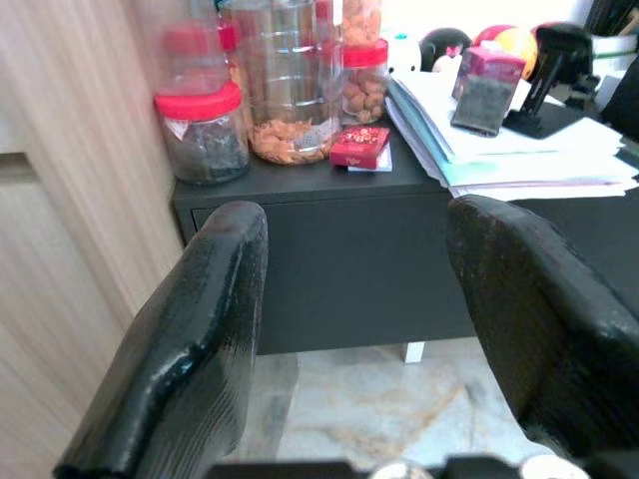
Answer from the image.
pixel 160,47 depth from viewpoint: 446 mm
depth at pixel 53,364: 425 mm
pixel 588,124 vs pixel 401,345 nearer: pixel 588,124
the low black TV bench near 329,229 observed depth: 529 mm
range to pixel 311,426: 808 mm
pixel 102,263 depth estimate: 336 mm
